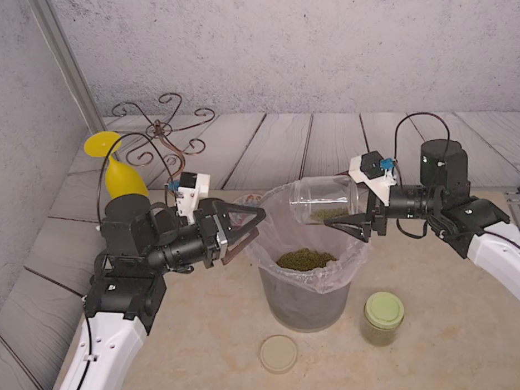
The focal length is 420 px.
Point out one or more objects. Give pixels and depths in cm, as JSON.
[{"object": "pile of green mung beans", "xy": [305, 259], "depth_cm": 99.8}]
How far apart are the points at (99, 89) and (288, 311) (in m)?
0.704
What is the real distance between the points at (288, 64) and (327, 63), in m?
0.091
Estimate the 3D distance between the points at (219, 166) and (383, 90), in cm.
49.7
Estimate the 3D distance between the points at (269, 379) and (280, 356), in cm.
5.0
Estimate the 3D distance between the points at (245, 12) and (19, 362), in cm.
83.0
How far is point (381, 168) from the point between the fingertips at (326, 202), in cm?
13.6
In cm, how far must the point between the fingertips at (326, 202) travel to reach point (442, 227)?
20.4
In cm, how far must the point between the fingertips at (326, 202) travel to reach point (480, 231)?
25.7
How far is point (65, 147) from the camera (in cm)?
96.3
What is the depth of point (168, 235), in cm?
60.2
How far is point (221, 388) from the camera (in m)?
0.876
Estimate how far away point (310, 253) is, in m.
0.999
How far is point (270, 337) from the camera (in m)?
0.931
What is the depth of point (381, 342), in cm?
92.1
